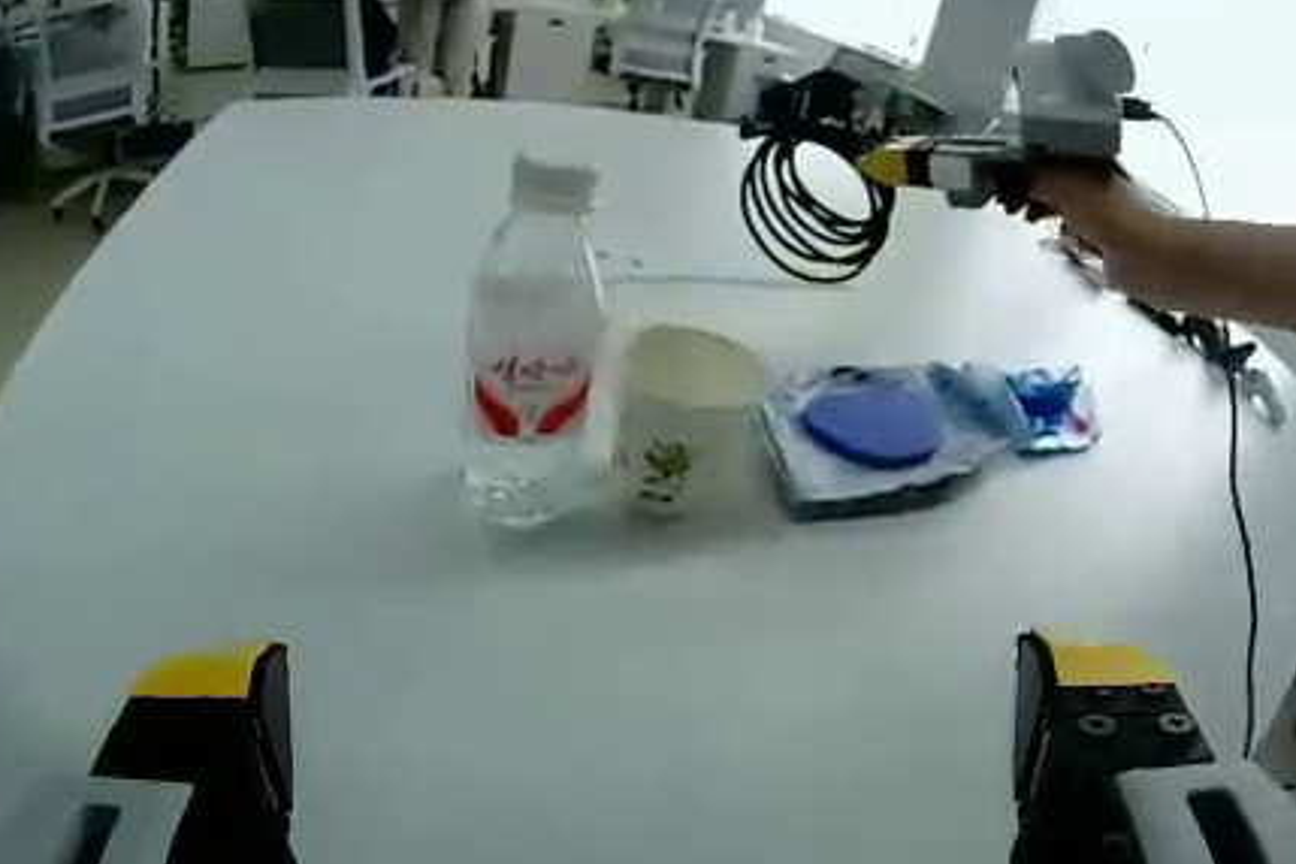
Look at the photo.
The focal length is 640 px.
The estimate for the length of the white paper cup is 3.7 inches.
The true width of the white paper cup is 2.6 inches.
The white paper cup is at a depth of 12.1 inches.
